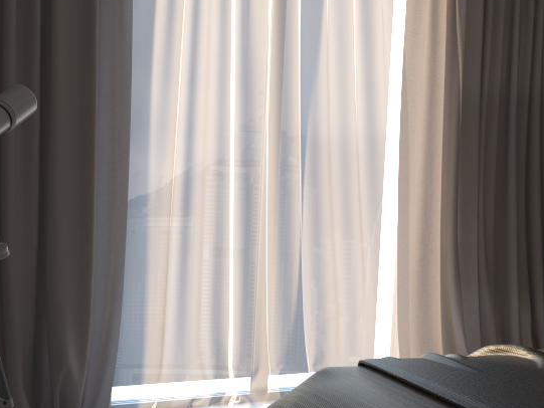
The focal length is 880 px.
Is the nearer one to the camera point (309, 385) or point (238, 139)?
point (309, 385)

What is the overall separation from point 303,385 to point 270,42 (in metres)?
2.05

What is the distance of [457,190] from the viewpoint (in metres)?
4.54

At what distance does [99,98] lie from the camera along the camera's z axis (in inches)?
146

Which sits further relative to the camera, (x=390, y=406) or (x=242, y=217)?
(x=242, y=217)

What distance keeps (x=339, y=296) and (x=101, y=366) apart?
4.24 feet

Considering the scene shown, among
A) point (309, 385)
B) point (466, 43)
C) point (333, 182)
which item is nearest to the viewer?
point (309, 385)

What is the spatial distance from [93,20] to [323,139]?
1247 mm

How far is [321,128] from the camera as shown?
4.27 metres

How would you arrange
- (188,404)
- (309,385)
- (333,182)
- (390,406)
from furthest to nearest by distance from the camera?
1. (333,182)
2. (188,404)
3. (309,385)
4. (390,406)

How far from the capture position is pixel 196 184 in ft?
13.0

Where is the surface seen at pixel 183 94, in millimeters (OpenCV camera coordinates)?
(-396, -488, 3990)

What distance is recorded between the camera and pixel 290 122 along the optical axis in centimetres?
417

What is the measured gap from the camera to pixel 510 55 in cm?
482

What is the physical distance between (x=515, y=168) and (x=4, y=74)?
267 centimetres

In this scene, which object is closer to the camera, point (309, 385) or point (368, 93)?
point (309, 385)

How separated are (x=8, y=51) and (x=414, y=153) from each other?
81.8 inches

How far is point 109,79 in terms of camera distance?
3.69 meters

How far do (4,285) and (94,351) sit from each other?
0.48 metres

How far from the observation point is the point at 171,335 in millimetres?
4024

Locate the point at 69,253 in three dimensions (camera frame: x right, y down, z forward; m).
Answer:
(-0.81, 0.20, 3.56)

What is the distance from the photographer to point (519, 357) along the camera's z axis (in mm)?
2636

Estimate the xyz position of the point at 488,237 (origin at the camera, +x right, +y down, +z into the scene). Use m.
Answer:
(1.15, 0.18, 4.71)
